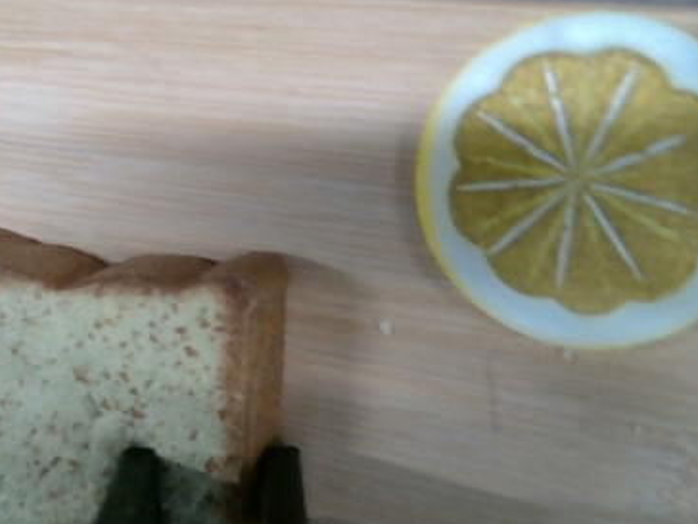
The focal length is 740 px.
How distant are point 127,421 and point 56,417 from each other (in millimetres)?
18

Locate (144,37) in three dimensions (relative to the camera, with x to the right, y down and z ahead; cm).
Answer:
(-4.3, -4.7, 14.8)

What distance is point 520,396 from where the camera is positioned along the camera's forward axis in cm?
14.7

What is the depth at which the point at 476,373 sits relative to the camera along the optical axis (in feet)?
0.486

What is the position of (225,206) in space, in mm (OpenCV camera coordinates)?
(-26, -12, 153)

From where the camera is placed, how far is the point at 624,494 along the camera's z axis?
0.147 metres

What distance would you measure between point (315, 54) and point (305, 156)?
2.0 centimetres

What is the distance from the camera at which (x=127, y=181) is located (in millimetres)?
157

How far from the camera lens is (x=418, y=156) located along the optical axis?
139 millimetres

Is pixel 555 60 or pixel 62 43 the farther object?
pixel 62 43

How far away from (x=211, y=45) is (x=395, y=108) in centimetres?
4.0

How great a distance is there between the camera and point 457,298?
0.146 m

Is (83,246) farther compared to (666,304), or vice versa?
(83,246)

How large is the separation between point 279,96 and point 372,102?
0.062 ft

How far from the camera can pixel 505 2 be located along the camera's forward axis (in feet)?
0.441

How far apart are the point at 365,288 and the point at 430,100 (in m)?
0.039

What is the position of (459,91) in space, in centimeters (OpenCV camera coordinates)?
(1.9, -3.1, 13.5)

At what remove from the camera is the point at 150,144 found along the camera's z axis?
153 millimetres

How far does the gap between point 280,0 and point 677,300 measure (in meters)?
0.090

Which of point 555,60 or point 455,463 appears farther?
point 455,463

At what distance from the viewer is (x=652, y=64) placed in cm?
12.7
